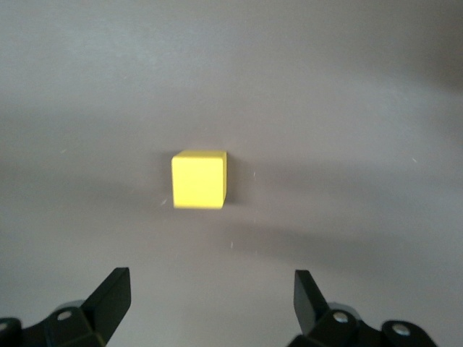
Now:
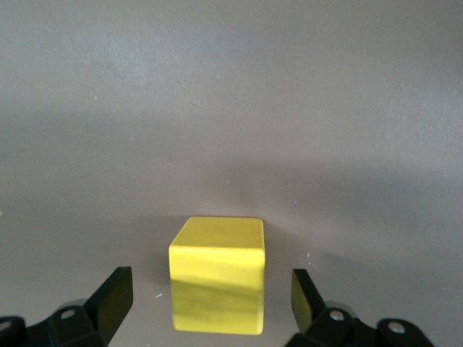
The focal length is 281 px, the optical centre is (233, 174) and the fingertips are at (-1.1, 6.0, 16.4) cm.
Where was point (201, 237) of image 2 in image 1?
[190, 155]
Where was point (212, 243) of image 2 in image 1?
[196, 157]
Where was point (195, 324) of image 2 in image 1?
[187, 201]
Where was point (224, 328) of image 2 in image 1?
[203, 203]
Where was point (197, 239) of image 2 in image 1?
[188, 154]
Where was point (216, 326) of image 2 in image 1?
[198, 202]
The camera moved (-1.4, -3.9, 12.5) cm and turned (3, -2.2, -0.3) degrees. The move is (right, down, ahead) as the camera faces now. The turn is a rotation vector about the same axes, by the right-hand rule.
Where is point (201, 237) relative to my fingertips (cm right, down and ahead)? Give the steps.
Same point in image 1: (190, 155)
Lens distortion: small
Corrected for the turn = (190, 155) rotated by (-3, 2.2, 0.3) degrees = (201, 170)
Parallax in y = 170 - 237 = -67 px
Pixels from centre = 170 - 174 = -4 px
Depth = (focal length * move down - pixels from centre * move ahead) / parallax = (281 * (-3.9) - (-4) * 12.5) / (-67) = (-1095.9 - (-50)) / (-67) = -1045.9 / (-67) = 15.6 cm
Right of the camera = (x - centre x) * depth / focal length = (201 - 233) * 15.6 / 281 = -1.8 cm
Down from the camera = (y - centre y) * depth / focal length = (237 - 174) * 15.6 / 281 = 3.5 cm
Offset = (right, down, depth) - fingertips = (-1.8, 3.5, 15.6) - (-1.1, 6.0, 16.4) = (-0.7, -2.5, -0.8) cm
Between the fingers? no
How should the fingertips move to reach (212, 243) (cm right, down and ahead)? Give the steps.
Same point in image 1: (196, 157)
Lens distortion: small
Corrected for the turn = (196, 157) rotated by (-3, 2.2, 0.3) degrees = (207, 172)
Parallax in y = 172 - 243 = -71 px
Pixels from centre = 172 - 174 = -2 px
Depth = (focal length * move down - pixels from centre * move ahead) / parallax = (281 * (-3.9) - (-2) * 12.5) / (-71) = (-1095.9 - (-25)) / (-71) = -1070.9 / (-71) = 15.1 cm
Right of the camera = (x - centre x) * depth / focal length = (212 - 233) * 15.1 / 281 = -1.1 cm
Down from the camera = (y - centre y) * depth / focal length = (243 - 174) * 15.1 / 281 = 3.7 cm
Offset = (right, down, depth) - fingertips = (-1.1, 3.7, 15.1) - (-1.1, 6.0, 16.4) = (0.0, -2.3, -1.3) cm
Between the fingers? no
